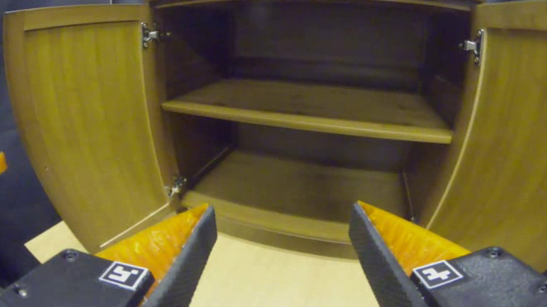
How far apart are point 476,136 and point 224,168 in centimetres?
65.3

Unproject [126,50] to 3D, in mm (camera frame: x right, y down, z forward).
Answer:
(-249, -181, 358)

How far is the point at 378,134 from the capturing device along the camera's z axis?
37.2 centimetres

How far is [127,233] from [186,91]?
380 millimetres

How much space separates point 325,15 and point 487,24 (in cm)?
47.3

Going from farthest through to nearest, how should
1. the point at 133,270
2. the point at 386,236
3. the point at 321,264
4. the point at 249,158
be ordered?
the point at 249,158 → the point at 321,264 → the point at 386,236 → the point at 133,270

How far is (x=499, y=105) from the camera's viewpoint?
8.45 inches

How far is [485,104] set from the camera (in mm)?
241

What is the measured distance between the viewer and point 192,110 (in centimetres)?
46.0

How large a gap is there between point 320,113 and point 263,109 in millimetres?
102

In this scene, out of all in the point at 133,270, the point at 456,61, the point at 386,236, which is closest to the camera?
the point at 133,270

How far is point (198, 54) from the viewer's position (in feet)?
1.812

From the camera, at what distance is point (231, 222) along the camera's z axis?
2.145ft

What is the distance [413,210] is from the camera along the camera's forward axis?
51.3cm

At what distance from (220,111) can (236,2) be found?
0.229 meters

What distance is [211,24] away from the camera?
0.561 m

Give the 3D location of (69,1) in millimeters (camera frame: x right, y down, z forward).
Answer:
(-728, -544, 558)

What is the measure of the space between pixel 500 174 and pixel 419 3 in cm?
26.6

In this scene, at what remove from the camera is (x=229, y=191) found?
683 millimetres

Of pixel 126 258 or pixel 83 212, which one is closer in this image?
pixel 126 258

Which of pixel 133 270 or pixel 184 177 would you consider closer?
pixel 133 270

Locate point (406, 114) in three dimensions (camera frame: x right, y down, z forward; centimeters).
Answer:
(24.1, -7.2, 43.0)

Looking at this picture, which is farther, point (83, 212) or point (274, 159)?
point (274, 159)
